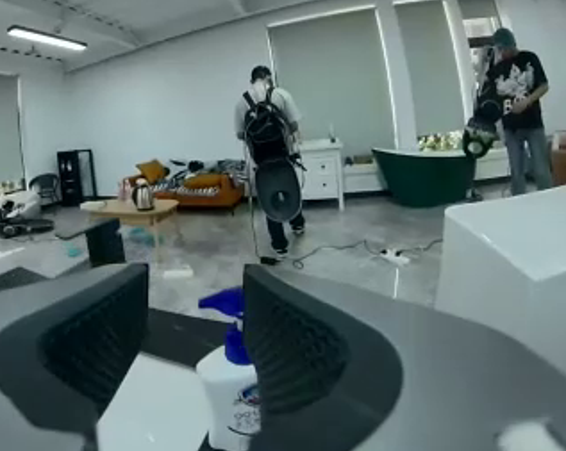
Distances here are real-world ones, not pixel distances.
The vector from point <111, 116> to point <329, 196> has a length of 3.91 m.
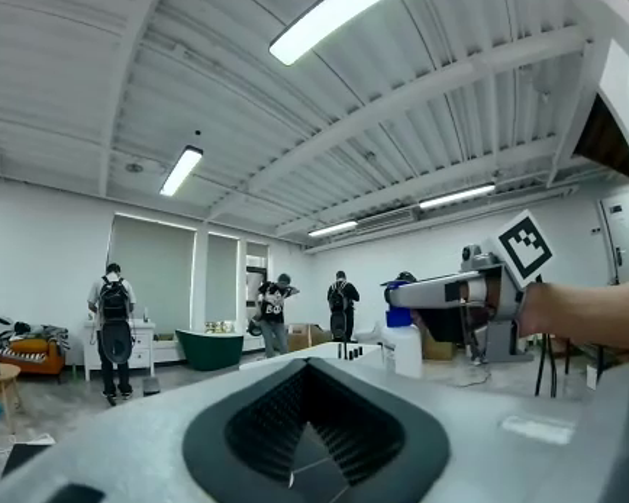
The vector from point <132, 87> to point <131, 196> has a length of 2.27 m.
